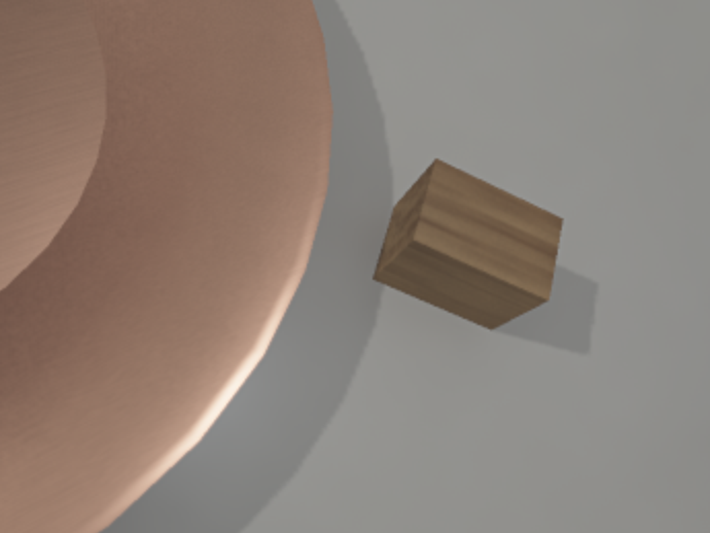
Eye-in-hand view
Query: How far back from the lens is the spot at column 420, row 354? Reply in plain English.
Result: 0.161m.
Query: What's the distance from my viewpoint to the block located at column 470, row 247? Reply in plain English.
Result: It's roughly 0.148m from the lens.
Query: What is the direct line distance between the spot at column 420, row 354 and the spot at column 178, row 282? Reply in plain English.
Result: Approximately 0.065m.
Query: Roughly how far is the spot at column 694, row 202 from the block located at column 470, row 247 in the actual scene? Reply in plain English.
Result: Close to 0.112m.
Query: Any idea how far the spot at column 198, row 25 is from the spot at column 190, row 62? Reply in plain English.
Result: My estimate is 0.011m.
Query: How far is the spot at column 161, row 25 away from the spot at column 599, row 348? Reply in plain English.
Result: Just about 0.146m.
